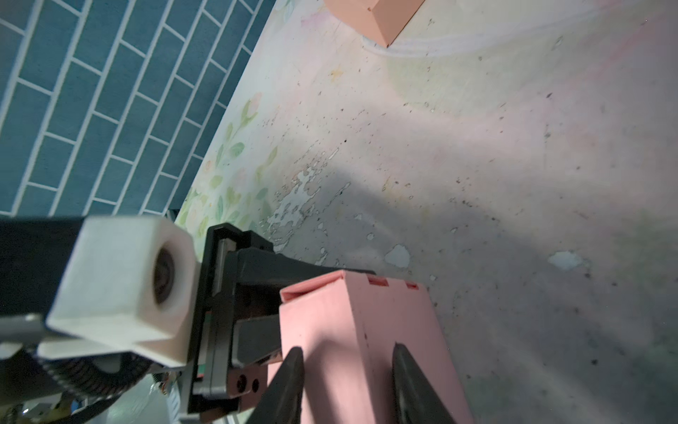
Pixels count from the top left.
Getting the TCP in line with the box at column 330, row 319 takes 0.4 cm to the left and 1.1 cm up.
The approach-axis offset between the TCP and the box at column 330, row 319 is 0.8 cm.
